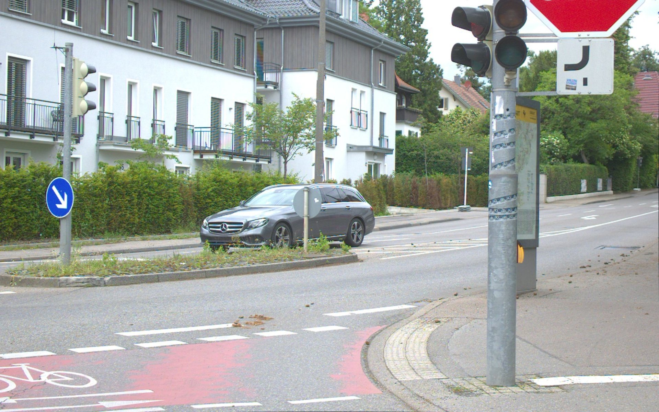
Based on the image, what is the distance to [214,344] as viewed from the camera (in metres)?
11.3

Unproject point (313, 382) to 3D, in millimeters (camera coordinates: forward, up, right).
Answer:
(9323, -1427, -107)

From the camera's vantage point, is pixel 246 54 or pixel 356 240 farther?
pixel 246 54

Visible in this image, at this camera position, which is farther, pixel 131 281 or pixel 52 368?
pixel 131 281

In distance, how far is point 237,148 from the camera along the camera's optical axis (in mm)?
51665

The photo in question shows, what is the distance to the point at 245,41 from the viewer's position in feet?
173

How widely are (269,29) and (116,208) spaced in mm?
23104

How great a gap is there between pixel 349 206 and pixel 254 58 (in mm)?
27713

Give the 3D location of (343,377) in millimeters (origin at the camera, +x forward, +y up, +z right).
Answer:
(9550, -1420, 134)

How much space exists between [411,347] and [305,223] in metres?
13.9

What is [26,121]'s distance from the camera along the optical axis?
38.6m

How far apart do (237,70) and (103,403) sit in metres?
43.9

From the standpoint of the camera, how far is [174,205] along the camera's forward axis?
34.5 m

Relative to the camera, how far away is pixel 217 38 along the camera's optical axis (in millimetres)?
50045

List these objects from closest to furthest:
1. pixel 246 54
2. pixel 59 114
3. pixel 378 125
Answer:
1. pixel 59 114
2. pixel 246 54
3. pixel 378 125

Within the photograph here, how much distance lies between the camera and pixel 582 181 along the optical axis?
3138 inches

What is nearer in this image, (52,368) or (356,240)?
(52,368)

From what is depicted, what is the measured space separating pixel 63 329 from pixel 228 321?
6.30 ft

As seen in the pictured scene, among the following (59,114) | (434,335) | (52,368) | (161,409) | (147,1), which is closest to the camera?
(161,409)

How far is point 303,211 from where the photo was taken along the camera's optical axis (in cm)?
2269

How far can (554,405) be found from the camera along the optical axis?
8346mm

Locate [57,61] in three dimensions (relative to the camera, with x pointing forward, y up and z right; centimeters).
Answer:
(3979, 472, -912)

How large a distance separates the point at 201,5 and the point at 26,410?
42.1 metres
